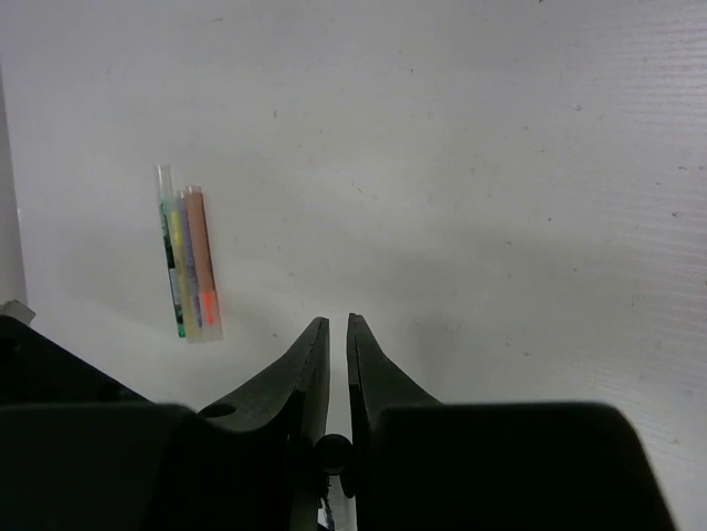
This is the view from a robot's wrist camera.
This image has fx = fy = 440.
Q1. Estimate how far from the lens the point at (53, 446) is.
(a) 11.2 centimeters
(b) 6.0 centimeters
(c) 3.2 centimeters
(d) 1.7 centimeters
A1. c

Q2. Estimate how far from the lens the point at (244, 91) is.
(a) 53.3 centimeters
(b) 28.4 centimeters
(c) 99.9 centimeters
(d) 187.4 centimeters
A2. b

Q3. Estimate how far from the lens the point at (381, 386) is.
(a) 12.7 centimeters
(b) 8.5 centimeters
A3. b

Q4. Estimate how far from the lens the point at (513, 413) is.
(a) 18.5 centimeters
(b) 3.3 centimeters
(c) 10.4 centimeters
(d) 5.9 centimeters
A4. b

